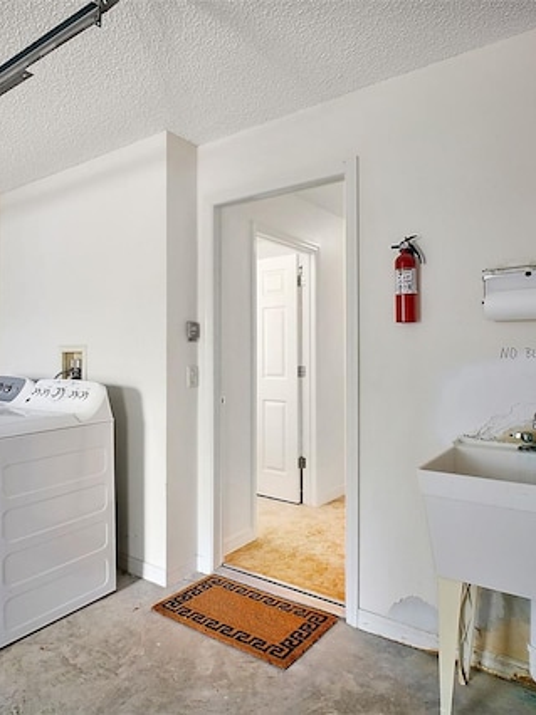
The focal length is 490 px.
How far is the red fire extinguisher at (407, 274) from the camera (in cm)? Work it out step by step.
Endpoints: (407, 235), (410, 323)
Physical size ≈ 35.8 cm
Size in the image = √((410 - 407)² + (323 - 235)²) = 88 px
Depth = focal length · physical size / size in the image = 490 · 35.8 / 88 = 199.3 cm
